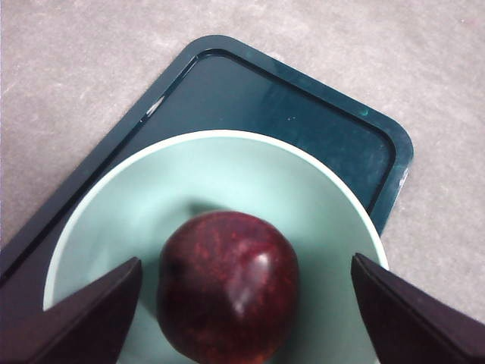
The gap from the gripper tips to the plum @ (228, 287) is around 1 cm.
